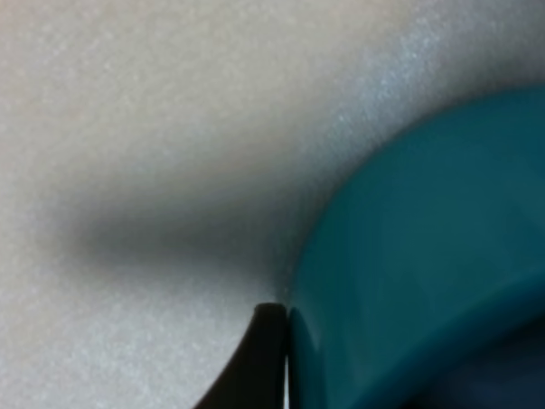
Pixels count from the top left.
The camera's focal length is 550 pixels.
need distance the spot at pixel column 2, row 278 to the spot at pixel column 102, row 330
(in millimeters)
27mm

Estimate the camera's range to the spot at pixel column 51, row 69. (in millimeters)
113mm

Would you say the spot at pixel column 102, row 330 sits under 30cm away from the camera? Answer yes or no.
yes

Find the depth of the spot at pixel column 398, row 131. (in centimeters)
11.7cm

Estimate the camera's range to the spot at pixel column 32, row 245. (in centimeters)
13.0cm

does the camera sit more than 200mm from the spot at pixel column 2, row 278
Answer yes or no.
no

